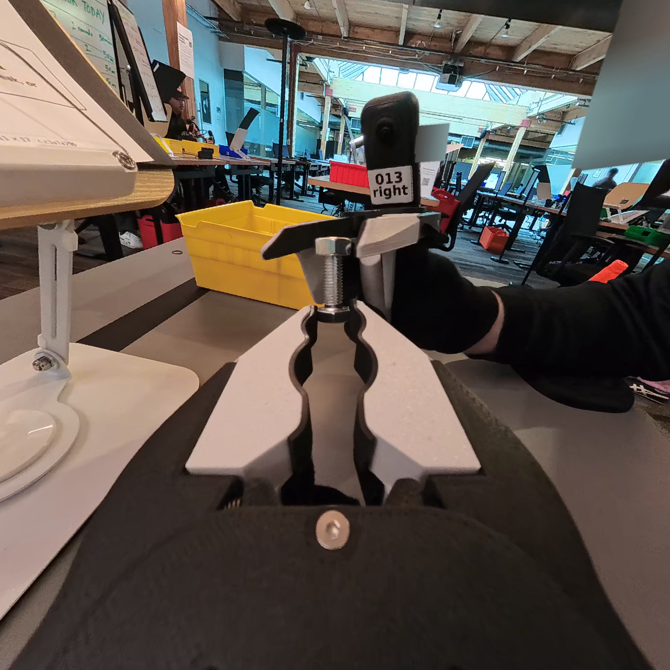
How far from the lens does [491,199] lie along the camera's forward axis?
15.737ft

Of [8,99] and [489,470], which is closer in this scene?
[489,470]

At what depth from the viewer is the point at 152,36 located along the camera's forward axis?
4.729 m

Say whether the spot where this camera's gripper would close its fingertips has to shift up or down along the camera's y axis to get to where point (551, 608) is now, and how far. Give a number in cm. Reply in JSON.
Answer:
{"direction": "down", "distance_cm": 5.5}

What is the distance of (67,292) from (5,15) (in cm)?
16.4

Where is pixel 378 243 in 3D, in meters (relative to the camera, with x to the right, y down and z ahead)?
(0.022, -0.045, 0.138)

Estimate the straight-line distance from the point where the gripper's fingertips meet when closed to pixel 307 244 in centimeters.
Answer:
5.5

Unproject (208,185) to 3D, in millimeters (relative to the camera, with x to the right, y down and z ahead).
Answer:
(-1368, -1612, 3031)

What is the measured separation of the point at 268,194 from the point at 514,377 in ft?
16.758

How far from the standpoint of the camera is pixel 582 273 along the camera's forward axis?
207.8 cm

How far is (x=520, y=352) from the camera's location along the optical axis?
32.6 cm

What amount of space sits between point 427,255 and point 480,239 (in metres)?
5.351

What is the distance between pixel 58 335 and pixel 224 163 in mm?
2943

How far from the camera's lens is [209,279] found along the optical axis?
414mm

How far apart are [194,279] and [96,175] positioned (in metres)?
0.318

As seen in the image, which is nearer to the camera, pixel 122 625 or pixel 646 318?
pixel 122 625

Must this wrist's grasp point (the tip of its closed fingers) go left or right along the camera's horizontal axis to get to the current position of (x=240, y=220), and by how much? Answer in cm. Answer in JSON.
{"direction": "left", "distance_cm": 17.4}

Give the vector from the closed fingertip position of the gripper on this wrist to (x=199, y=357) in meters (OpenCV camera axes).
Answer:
(-0.143, 0.039, 0.145)

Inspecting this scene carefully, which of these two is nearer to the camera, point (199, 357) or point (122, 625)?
point (122, 625)

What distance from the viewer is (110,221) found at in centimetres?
196.8

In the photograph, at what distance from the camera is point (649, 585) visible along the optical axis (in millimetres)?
176

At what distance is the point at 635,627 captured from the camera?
15.8 cm

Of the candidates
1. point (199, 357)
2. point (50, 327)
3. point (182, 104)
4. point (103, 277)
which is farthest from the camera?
point (182, 104)

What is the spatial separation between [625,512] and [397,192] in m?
0.315

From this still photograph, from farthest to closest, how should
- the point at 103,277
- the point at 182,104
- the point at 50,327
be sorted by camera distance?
the point at 182,104 > the point at 103,277 > the point at 50,327

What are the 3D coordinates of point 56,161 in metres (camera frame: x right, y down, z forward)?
(-0.131, -0.082, 0.132)

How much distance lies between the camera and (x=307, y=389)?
0.279 meters
